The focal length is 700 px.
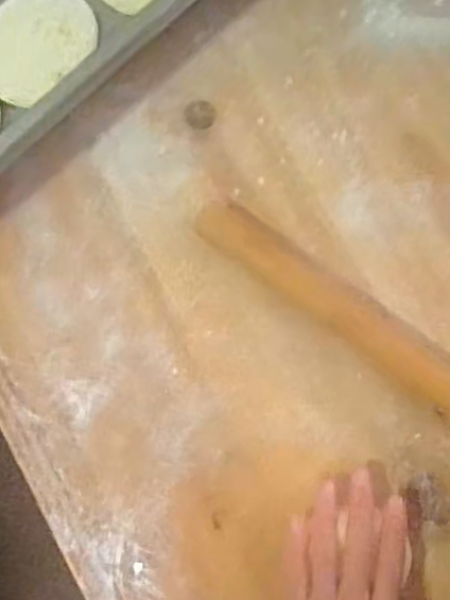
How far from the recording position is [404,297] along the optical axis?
0.534m

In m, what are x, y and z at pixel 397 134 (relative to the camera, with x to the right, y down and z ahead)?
(0.137, -0.128, 0.569)

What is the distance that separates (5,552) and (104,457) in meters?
0.765

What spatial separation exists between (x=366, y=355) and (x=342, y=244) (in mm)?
88

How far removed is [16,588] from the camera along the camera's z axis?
1.181 meters

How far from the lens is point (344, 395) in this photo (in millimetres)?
535

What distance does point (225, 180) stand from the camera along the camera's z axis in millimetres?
584

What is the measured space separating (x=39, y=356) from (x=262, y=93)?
28.0cm

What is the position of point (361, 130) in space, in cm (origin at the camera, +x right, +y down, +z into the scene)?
(11.0, -13.3, 57.7)

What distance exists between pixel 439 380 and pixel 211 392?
17.7 cm

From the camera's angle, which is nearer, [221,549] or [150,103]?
[221,549]

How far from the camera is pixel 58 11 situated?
1.980 feet

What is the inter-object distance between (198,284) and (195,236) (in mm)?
38

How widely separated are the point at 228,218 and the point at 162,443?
0.612ft

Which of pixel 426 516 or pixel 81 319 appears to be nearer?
pixel 426 516

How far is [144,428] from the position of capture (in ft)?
1.819

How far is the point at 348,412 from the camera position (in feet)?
1.747

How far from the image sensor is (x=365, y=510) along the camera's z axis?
1.611ft

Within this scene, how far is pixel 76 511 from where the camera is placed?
55.3cm

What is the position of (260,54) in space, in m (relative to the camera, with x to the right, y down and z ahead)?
(0.031, -0.197, 0.603)

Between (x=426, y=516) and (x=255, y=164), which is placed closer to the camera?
(x=426, y=516)
